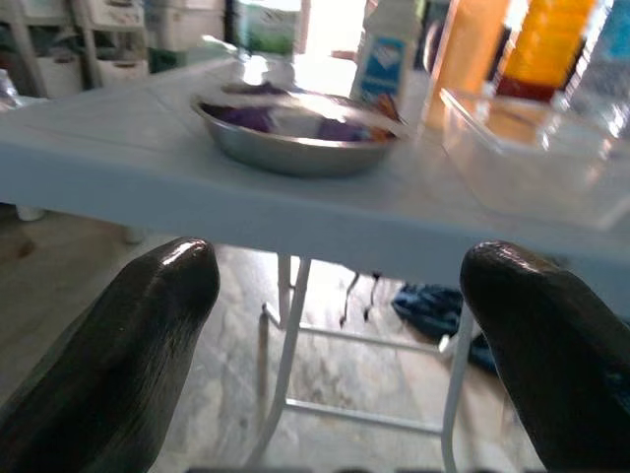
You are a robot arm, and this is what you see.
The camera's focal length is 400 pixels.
How far is pixel 356,353 from where the picture was taken, in inches?
=> 44.2
Could you estimate how far pixel 286,199 is from the camera, in inches?
=> 9.6
If I'm looking through this camera, how far away is pixel 497,451, in inches?
=> 36.3
If you measured from the camera, would pixel 370,429 or pixel 290,352 be closer?
=> pixel 290,352
Tell me how far it is between pixel 497,451 and pixel 584,39. Measure in inches.
=> 34.4
I'd like the distance from the camera to pixel 446,190. Measure in inches.
=> 11.4
Give me the range from the camera to pixel 584,39. Measure in inches.
=> 16.1
